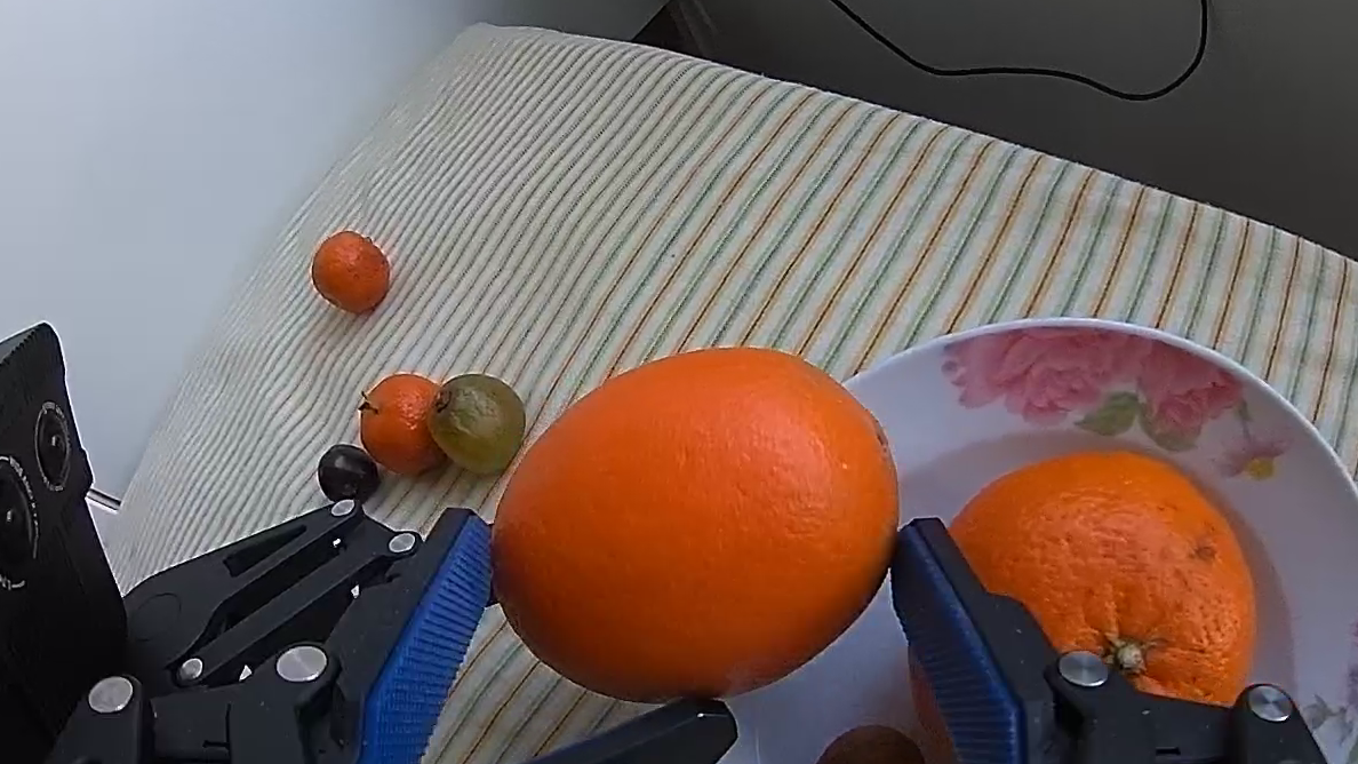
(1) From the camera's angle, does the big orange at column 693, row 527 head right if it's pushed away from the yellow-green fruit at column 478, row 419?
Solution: yes
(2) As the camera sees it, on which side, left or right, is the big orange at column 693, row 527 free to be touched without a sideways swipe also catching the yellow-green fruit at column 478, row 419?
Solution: right
